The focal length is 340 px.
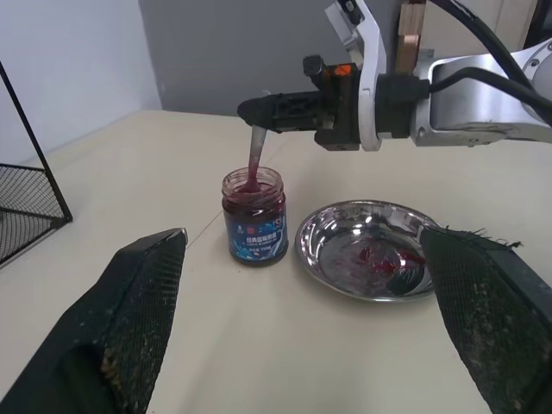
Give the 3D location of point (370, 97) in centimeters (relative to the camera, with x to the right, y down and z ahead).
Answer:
(6.5, -7.8, 23.3)

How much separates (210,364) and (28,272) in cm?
22.0

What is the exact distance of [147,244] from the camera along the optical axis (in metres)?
0.080

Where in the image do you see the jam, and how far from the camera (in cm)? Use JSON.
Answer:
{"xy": [251, 185], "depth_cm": 29.9}

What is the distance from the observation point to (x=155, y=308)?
0.075m

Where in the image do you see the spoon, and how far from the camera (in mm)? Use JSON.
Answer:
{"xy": [256, 153], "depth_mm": 302}

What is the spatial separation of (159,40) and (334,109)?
2.442 feet

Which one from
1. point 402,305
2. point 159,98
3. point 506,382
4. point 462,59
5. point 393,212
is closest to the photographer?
point 506,382

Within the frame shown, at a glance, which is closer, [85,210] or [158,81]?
[85,210]

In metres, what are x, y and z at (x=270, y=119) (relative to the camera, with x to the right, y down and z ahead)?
(-0.004, -0.073, 0.276)

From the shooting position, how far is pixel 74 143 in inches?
25.25

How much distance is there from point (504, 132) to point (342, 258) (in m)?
0.165

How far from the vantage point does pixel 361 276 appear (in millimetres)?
303

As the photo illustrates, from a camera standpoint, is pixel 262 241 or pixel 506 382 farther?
pixel 262 241

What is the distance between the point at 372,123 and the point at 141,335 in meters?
0.215

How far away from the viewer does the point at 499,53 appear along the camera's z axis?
0.639ft

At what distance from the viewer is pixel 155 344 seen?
0.246ft

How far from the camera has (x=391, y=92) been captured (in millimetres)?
234

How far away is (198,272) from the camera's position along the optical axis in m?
0.320
